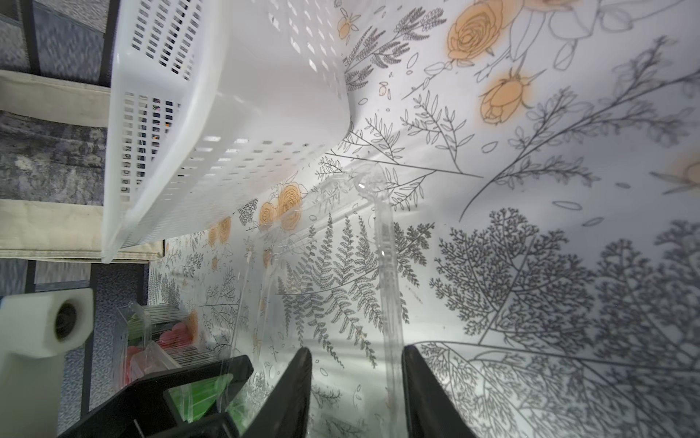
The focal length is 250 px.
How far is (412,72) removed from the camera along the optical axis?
146 mm

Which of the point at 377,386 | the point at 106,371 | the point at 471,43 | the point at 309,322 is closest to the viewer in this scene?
the point at 471,43

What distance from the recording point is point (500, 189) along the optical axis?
0.369 ft

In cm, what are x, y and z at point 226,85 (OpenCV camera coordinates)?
(-4.6, -4.6, 8.9)

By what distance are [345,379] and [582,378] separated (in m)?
0.128

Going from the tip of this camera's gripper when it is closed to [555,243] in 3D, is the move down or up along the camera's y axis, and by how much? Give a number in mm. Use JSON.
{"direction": "up", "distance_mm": 42}

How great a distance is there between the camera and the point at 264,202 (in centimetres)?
25.3

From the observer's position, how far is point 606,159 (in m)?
0.090

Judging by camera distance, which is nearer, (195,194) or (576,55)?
(576,55)

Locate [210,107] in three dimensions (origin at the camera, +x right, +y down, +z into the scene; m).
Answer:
(-0.045, -0.034, 0.078)

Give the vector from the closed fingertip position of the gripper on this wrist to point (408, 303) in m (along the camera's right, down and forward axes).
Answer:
(0.031, -0.007, 0.045)

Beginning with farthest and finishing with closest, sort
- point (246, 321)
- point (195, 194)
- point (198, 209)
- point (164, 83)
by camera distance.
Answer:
1. point (164, 83)
2. point (246, 321)
3. point (198, 209)
4. point (195, 194)

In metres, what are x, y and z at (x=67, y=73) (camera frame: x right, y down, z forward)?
(-0.600, -0.289, 0.515)

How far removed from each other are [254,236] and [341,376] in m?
0.160

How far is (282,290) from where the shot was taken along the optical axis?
8.80 inches

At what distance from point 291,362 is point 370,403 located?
0.090m

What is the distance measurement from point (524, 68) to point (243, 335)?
1.021 ft

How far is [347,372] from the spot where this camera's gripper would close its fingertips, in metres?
0.085

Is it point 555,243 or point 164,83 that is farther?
point 164,83

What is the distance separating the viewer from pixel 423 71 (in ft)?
0.463

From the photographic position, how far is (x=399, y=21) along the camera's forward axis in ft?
0.506

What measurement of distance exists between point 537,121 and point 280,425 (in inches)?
5.51

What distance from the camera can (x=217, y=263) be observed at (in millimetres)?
327

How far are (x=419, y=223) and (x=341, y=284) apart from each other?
0.235 feet

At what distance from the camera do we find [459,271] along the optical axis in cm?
12.2

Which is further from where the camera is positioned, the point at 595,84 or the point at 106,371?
the point at 106,371

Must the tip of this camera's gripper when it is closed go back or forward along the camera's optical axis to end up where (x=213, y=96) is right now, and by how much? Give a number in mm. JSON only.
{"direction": "back", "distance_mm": 19}
